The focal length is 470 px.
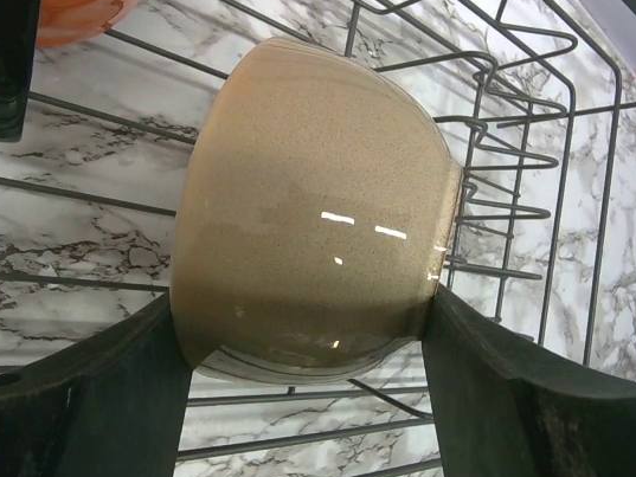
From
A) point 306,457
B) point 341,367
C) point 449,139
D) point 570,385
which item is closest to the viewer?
point 570,385

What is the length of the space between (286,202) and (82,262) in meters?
0.12

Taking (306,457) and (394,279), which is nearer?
(394,279)

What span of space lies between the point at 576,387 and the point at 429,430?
28.5 centimetres

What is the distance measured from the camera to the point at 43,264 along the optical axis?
17.8cm

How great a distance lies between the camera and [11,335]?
0.17 m

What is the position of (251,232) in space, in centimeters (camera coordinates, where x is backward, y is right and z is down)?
(-11.1, -1.6, -0.1)

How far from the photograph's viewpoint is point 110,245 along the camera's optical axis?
0.19 metres

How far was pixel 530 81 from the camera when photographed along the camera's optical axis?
373 millimetres

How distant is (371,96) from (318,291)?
0.05 m

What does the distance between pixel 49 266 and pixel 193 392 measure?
85 millimetres

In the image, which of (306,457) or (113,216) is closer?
(113,216)

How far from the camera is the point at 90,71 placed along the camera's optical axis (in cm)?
18.2

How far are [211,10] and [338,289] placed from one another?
0.520 feet

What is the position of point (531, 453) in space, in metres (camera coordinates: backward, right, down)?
(-0.069, 0.032, 0.033)

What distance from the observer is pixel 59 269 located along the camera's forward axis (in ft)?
0.59

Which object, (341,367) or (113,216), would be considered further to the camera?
(113,216)

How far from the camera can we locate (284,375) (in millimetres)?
126

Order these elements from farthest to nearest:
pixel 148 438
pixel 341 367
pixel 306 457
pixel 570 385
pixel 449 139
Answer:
pixel 449 139, pixel 306 457, pixel 341 367, pixel 148 438, pixel 570 385

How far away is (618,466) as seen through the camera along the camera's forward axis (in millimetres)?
54

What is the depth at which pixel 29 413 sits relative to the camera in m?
0.07

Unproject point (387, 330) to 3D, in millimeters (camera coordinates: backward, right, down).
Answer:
(-125, 19, 25)

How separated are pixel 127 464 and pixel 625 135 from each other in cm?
56.9
